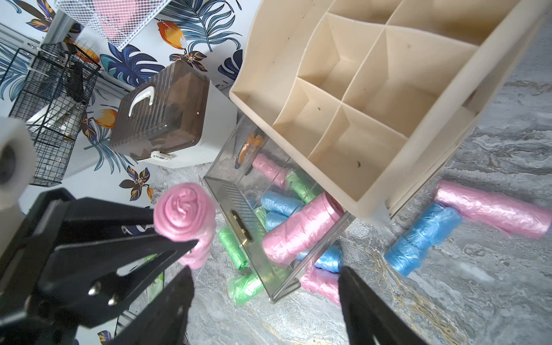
Question: Vertically, in the tool's frame, how far is it from the tool tip's line to the beige organiser at 366,83? Use a full sentence.
Answer: In gripper coordinates, the vertical delta from the gripper's pointing axis to the beige organiser at 366,83 is 76 millimetres up.

Question: Is the closest approach of the TCP's axis to the pink roll at 185,209 within 30 millimetres? Answer yes or no.
Answer: no

Question: How far should the end effector advance along its axis to be level with the beige organiser at 366,83? Use a full sentence.
Answer: The approach depth from the fingertips to the beige organiser at 366,83 is about 101 millimetres.

Question: Range to the blue roll at 277,203? Use a full sentence.
Answer: The z-distance from the camera to the blue roll at 277,203 is 425 millimetres.

Question: Compute the lateral displacement of the beige organiser at 366,83 from the center of the fingertips. Use a full sentence.
Answer: Taken left-right from the claw, the beige organiser at 366,83 is located 76 millimetres right.

Question: Say whether the arm needs to shift left or right to align with the blue roll at 277,203. Use a full sentence.
Answer: In this image, the blue roll at 277,203 sits on the gripper's right.

Question: Teleop check — nudging the hand 50 millimetres forward, would it still be short of the pink roll at 185,209? Answer yes or no.
Answer: no

